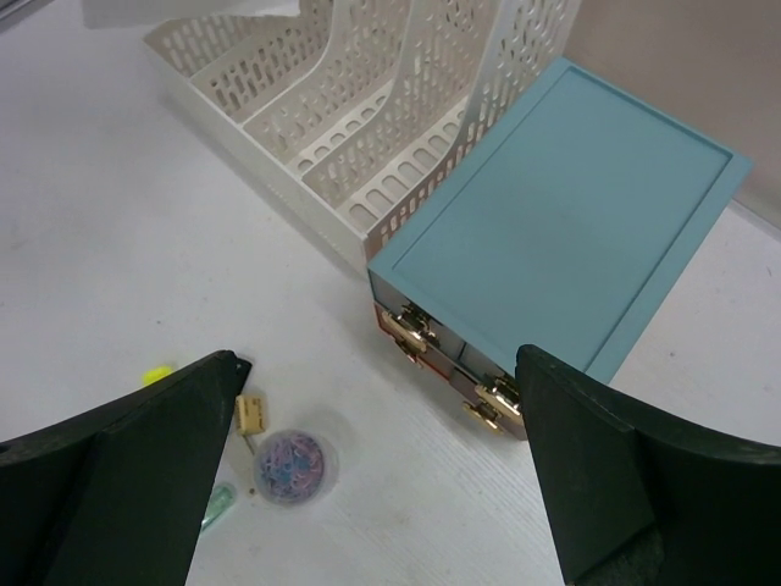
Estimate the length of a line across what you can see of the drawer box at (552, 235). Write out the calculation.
True size ~ 16.1 cm
Edge pixels: (466, 158), (648, 321)
Size in the image = sqrt((648 - 466)**2 + (321 - 158)**2) = 244 px
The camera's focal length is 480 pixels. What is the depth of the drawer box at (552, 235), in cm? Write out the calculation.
Distance from the camera = focal length * true size / size in the image = 480 * 16.1 / 244 = 31.7 cm
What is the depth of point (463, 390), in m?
0.404
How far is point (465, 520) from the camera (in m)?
0.394
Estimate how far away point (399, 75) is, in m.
0.408
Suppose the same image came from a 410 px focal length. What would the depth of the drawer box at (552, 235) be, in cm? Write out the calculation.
Distance from the camera = focal length * true size / size in the image = 410 * 16.1 / 244 = 27.1 cm
